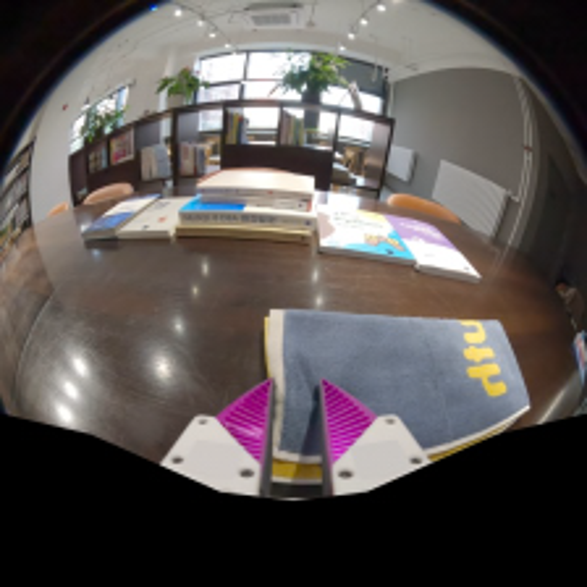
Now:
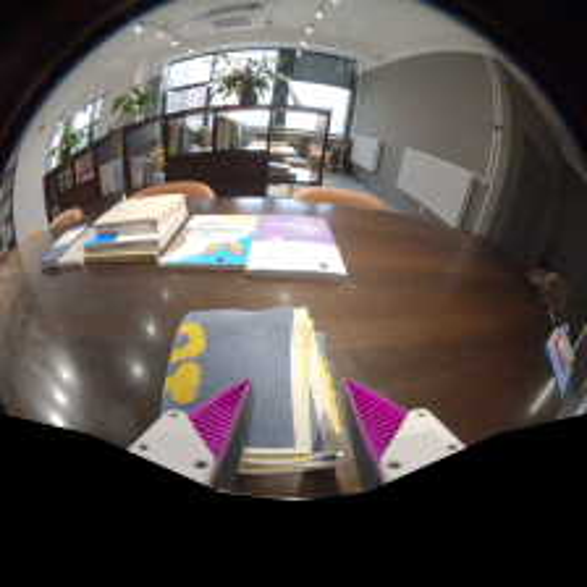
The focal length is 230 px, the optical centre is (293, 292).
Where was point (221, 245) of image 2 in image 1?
[377, 237]
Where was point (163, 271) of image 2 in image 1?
[325, 255]
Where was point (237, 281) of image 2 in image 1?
[412, 275]
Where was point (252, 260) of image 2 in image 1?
[418, 257]
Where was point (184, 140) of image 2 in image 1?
[243, 130]
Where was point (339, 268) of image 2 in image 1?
[474, 272]
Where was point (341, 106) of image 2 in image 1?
hidden
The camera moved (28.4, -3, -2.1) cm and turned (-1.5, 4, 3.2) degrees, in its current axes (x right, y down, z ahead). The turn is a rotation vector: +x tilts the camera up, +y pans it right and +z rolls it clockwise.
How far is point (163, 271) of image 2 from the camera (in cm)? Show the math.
Match in image 1: (325, 255)
Lens distortion: too large to triangulate
Depth ≈ 40.3 cm
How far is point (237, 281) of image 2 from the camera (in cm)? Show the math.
Match in image 1: (412, 275)
Lens distortion: too large to triangulate
Depth ≈ 40.1 cm
